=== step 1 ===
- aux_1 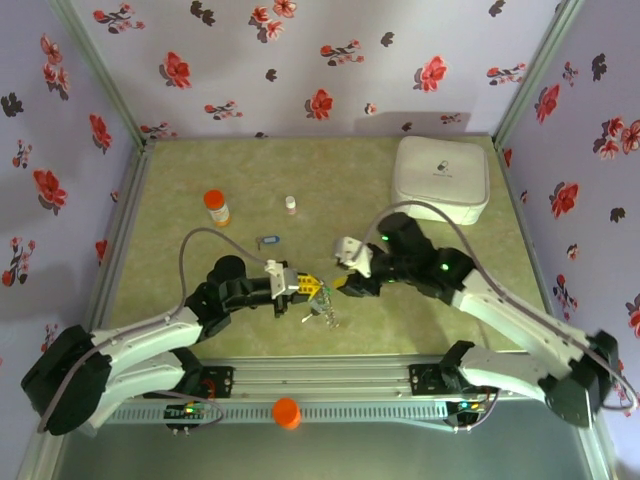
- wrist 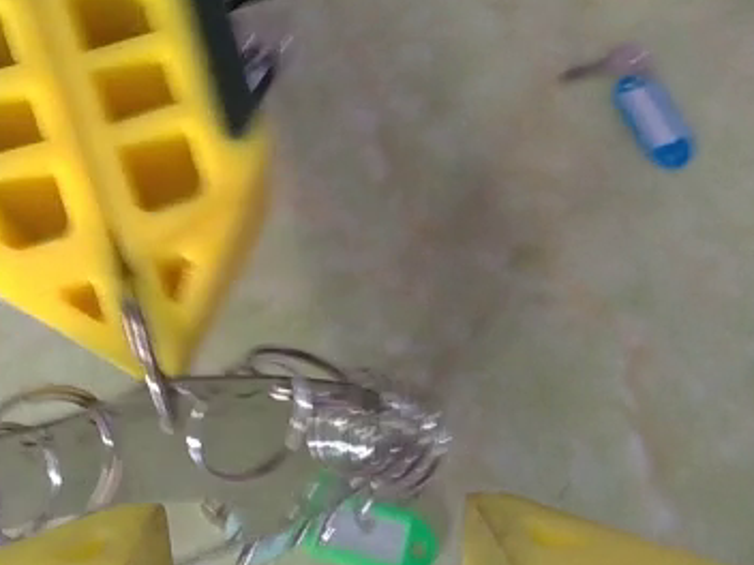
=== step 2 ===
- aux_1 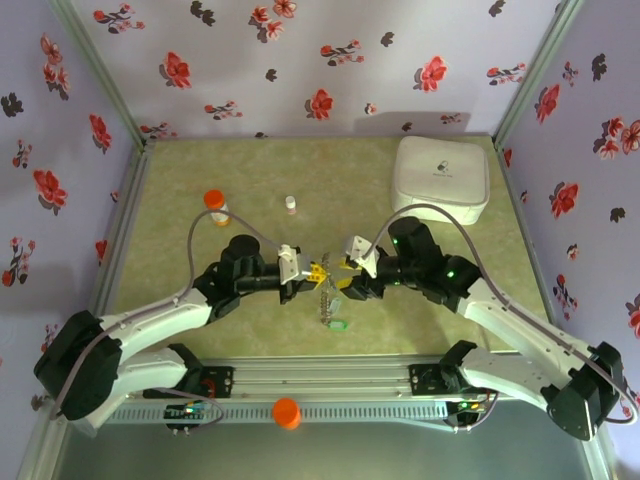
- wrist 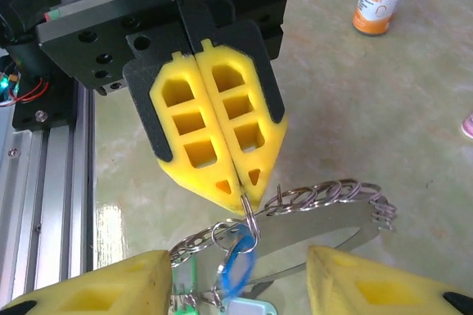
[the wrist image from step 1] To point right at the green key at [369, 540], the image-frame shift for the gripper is down.
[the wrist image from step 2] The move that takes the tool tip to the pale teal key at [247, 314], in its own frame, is 1 centimeter right, 17 centimeters down and 11 centimeters forward.
